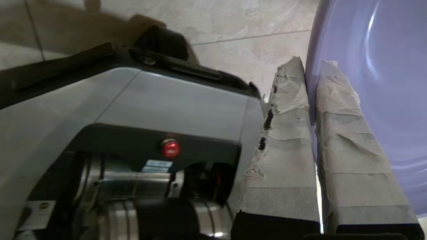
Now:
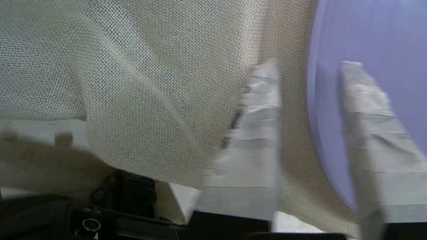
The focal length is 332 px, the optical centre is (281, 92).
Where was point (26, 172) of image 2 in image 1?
[63, 36]
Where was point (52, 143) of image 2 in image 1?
[82, 6]
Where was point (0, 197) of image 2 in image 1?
[43, 59]
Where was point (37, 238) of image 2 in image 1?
[108, 64]
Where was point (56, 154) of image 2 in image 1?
[87, 18]
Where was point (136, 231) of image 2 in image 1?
[185, 67]
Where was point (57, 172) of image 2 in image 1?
[91, 36]
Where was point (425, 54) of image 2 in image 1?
out of view
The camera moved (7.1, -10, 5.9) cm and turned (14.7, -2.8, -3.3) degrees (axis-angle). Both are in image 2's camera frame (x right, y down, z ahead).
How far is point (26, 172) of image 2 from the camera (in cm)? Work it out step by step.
Match in image 1: (63, 36)
Lens distortion: too large to triangulate
Estimated depth ≈ 54.6 cm
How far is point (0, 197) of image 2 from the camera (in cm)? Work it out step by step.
Match in image 1: (43, 59)
Lens distortion: too large to triangulate
Estimated depth ≈ 54.1 cm
